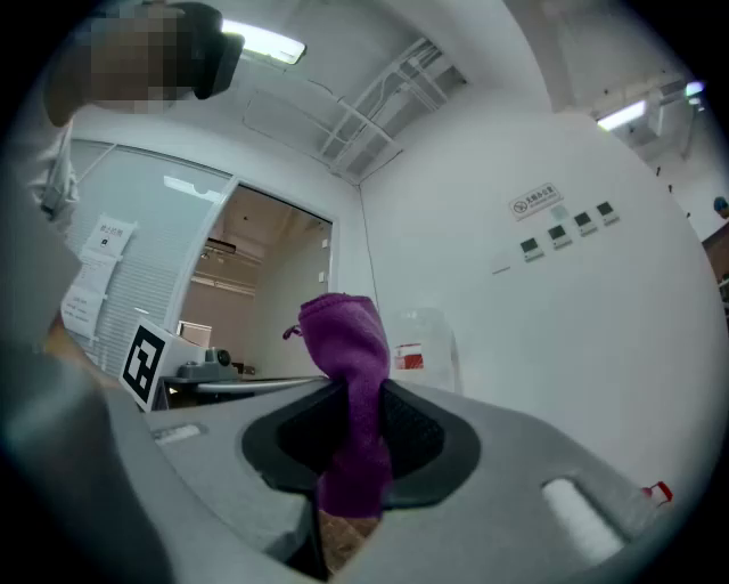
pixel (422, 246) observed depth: 1.07 metres
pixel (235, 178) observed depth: 1.05 metres
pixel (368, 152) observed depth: 1.94 metres
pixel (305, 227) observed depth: 1.76 metres
